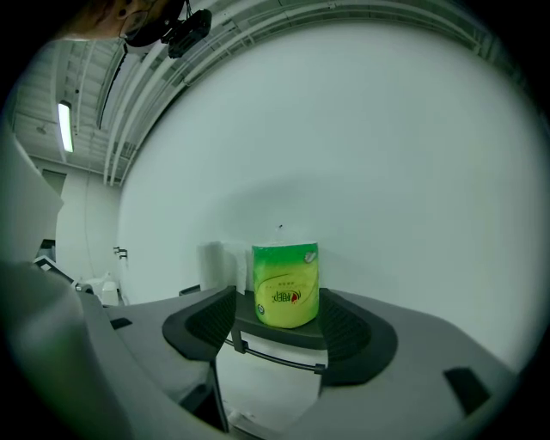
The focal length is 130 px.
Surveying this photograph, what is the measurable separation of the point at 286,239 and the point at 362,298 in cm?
16.7

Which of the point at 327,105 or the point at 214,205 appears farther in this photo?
the point at 214,205

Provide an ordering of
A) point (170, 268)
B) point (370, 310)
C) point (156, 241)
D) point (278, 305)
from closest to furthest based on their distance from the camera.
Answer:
point (370, 310) < point (278, 305) < point (170, 268) < point (156, 241)

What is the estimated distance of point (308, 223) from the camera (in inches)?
8.47

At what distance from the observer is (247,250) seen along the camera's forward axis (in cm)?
25.9

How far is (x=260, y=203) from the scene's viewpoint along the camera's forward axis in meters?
0.26

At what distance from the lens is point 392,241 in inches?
6.19

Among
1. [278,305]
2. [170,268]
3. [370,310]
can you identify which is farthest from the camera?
[170,268]

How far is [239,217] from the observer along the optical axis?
27.7 centimetres

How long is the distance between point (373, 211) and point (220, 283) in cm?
28.9

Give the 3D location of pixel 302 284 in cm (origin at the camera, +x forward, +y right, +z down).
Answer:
(13.6, 3.0, 7.1)

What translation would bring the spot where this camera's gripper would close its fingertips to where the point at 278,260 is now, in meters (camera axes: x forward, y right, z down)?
(0.032, 0.011, -0.010)

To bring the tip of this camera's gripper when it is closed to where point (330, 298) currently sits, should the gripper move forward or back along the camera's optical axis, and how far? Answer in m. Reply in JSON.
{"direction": "back", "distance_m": 0.033}

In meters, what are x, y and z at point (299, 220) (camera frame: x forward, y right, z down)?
(0.222, 0.042, -0.001)

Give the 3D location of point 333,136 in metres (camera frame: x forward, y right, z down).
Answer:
(0.209, 0.111, -0.162)

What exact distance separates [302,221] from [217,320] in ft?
0.61

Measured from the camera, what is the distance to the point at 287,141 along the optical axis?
248 millimetres

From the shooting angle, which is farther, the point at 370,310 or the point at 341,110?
the point at 341,110

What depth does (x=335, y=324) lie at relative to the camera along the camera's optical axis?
2.52 inches

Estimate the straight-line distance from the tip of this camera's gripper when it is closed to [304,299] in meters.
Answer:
0.06

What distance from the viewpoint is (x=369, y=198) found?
0.582ft

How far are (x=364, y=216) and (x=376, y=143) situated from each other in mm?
136

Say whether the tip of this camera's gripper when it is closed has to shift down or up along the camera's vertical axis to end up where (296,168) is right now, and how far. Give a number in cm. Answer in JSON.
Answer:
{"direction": "up", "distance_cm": 15.4}

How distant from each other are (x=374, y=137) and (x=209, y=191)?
15.73 inches

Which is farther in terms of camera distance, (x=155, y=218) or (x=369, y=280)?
(x=155, y=218)

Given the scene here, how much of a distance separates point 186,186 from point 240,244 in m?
0.31

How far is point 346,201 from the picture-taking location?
0.631ft
